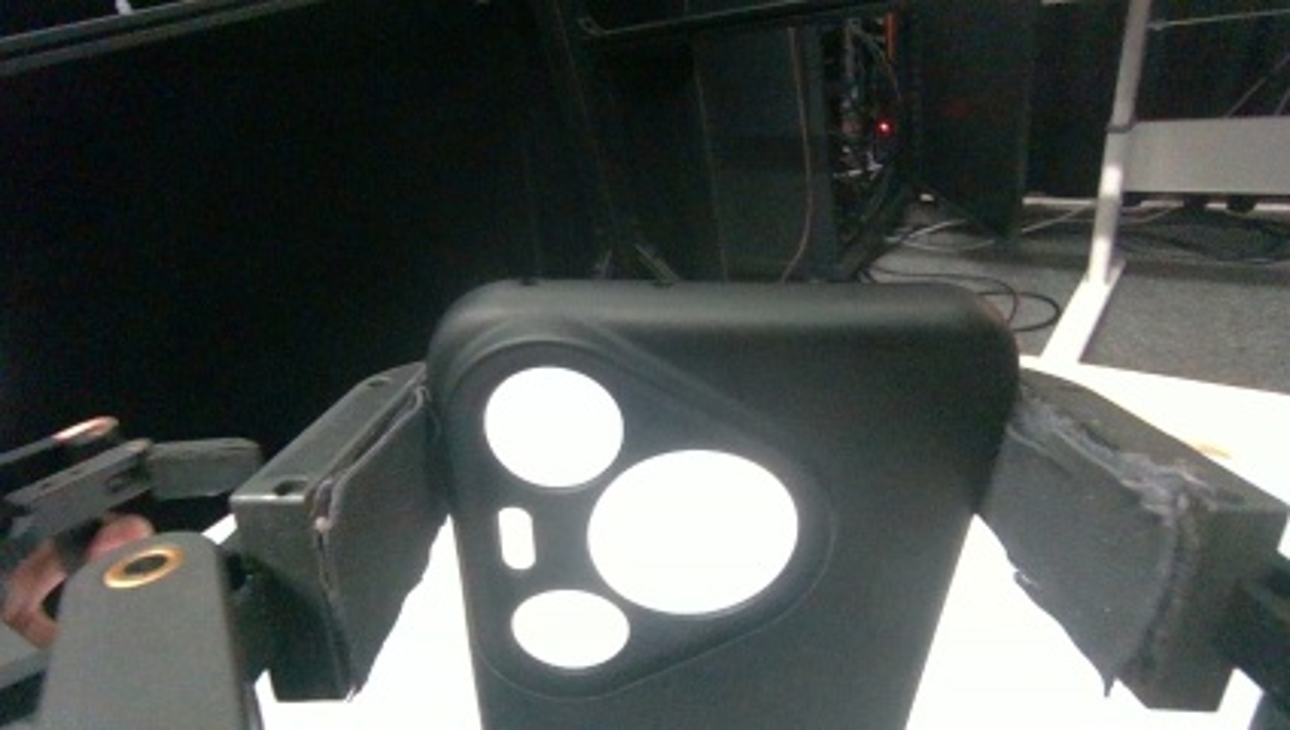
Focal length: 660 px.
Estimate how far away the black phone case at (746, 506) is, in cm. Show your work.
True span ≈ 7.1 cm
Endpoints: (451, 506), (975, 506)
Apparent span = 975 - 451 = 524 px
Distance from the camera = focal length · true span / apparent span = 660 · 7.1 / 524 = 8.9 cm
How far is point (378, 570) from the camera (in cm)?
7.7
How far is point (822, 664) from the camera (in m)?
0.097
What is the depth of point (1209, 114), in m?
1.425
